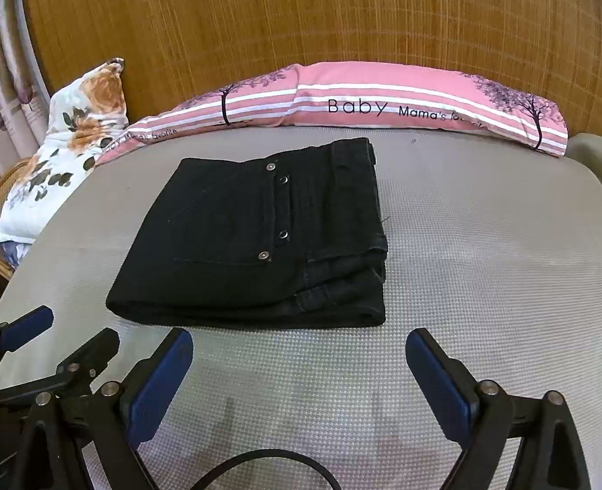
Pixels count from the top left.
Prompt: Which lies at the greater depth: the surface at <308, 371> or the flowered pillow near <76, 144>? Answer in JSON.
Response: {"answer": "flowered pillow near <76, 144>"}

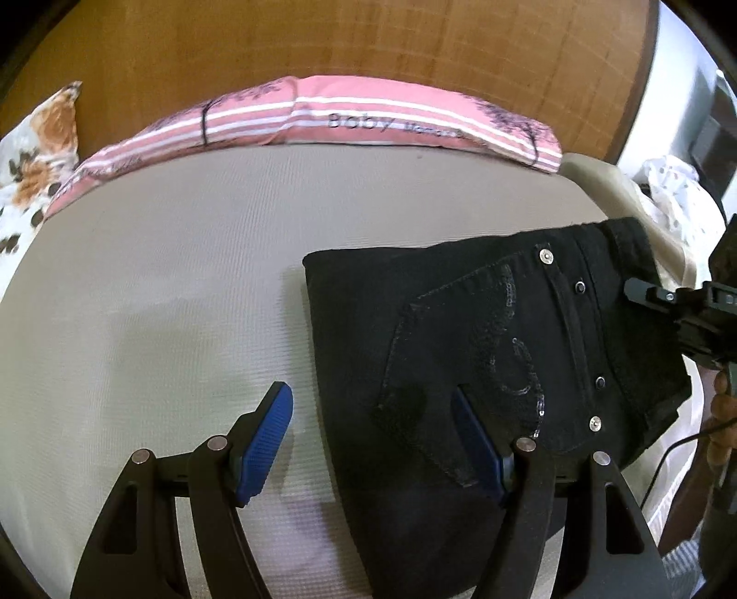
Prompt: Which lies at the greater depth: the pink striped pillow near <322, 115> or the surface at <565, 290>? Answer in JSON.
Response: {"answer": "pink striped pillow near <322, 115>"}

